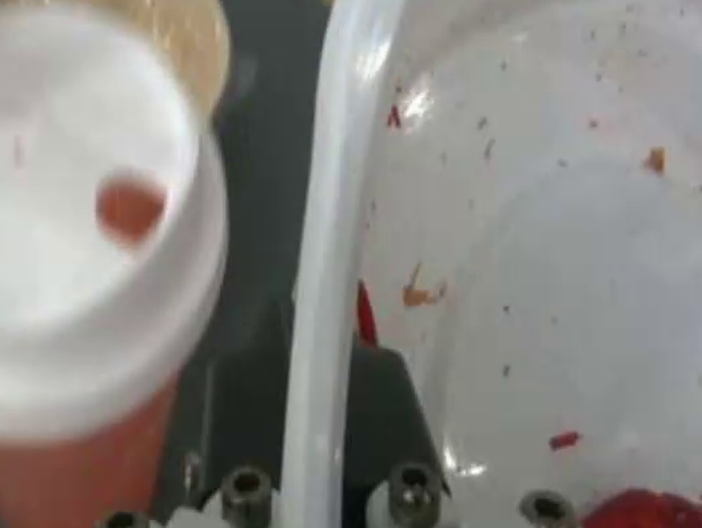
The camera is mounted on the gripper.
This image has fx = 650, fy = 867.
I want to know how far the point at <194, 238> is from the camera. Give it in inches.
6
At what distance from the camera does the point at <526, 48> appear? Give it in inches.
7
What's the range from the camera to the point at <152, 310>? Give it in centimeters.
14
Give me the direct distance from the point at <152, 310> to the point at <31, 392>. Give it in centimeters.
3
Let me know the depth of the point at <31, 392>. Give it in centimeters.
13
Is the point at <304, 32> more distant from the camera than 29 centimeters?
Yes
